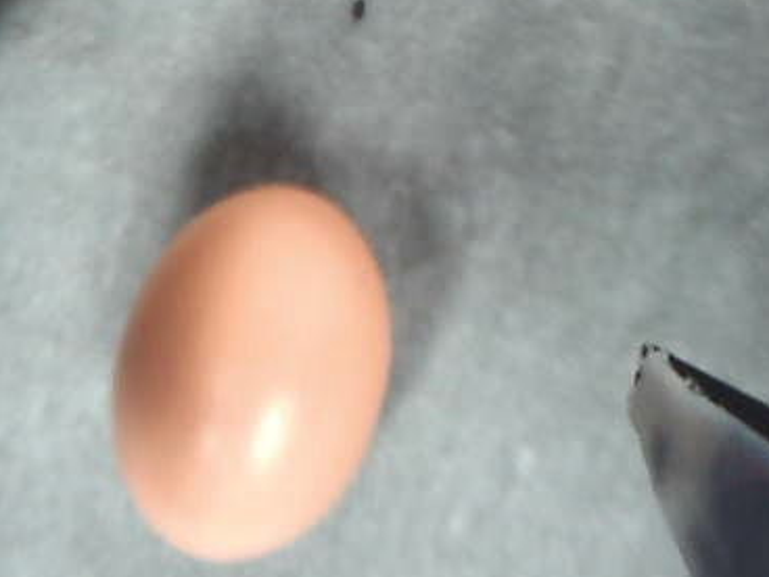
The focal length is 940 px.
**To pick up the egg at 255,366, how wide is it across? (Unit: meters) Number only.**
0.042

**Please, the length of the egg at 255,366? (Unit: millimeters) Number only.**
60

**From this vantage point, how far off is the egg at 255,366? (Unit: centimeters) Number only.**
13.9

